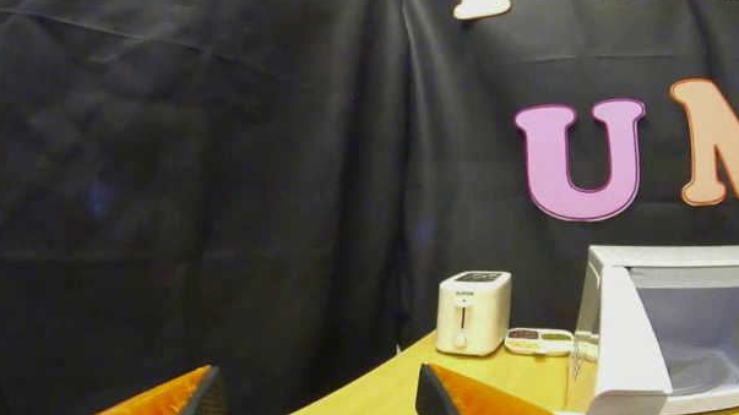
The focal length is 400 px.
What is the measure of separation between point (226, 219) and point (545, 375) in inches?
24.84

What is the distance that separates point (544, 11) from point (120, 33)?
96.3 centimetres

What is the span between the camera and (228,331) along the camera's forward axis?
0.567m

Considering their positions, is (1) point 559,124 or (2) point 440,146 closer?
(1) point 559,124

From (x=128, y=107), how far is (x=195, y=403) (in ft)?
1.637

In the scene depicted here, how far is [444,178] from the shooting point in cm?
99.2

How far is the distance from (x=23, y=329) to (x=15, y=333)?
0.015 metres

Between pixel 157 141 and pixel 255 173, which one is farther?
pixel 255 173

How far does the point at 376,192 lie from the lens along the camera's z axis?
2.985 feet

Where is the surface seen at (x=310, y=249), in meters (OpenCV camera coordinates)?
(-0.109, 0.089, 0.721)

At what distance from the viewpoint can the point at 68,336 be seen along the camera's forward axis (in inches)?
14.53

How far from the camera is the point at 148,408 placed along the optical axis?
0.303ft

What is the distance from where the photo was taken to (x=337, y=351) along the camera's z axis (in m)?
0.795

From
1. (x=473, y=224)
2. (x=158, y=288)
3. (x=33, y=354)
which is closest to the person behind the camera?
(x=33, y=354)

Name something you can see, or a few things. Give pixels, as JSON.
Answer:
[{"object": "microwave", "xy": [712, 320]}]

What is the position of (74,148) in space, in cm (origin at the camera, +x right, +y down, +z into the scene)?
(-37.3, -8.5, 39.1)

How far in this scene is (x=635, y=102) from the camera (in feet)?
2.296

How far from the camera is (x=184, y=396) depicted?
107mm
